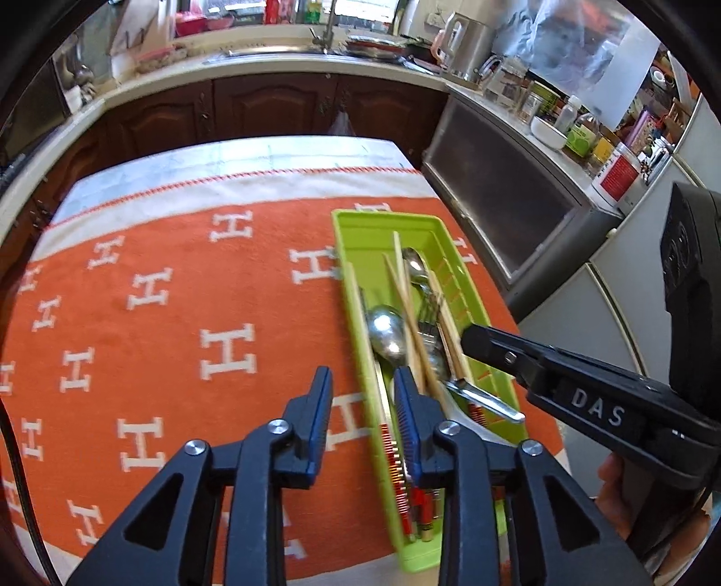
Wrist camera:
Given point (472,313) and point (575,298), the farther one from the lens is point (575,298).
Point (147,387) sits 17.3 cm from the camera.
Measured from the camera, point (446,231) sits behind point (350,280) by 6.0 cm.
In this image, the depth of point (205,483) is roughly 5.5 cm.
The distance from the camera to point (543,260) comes out to 55.1 cm.
